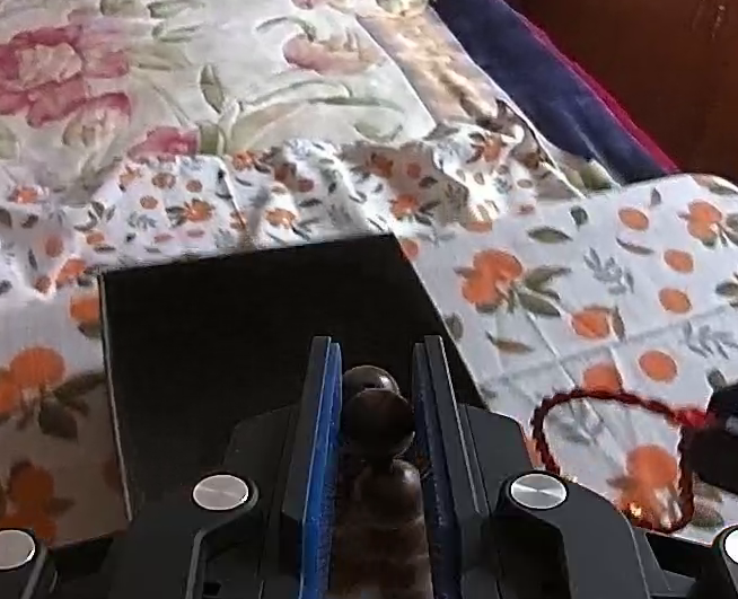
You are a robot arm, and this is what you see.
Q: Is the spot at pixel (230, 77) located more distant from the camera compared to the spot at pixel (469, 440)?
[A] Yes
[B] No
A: [A]
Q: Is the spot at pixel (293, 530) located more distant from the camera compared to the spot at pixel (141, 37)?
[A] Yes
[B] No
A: [B]
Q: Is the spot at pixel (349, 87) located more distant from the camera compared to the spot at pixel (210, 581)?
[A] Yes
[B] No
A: [A]
